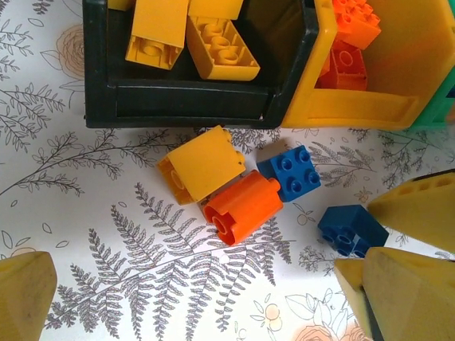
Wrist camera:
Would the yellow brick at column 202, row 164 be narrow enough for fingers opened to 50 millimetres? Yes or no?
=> yes
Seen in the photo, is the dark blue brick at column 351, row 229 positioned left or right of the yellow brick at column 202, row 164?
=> right
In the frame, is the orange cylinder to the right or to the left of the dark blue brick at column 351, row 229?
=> left
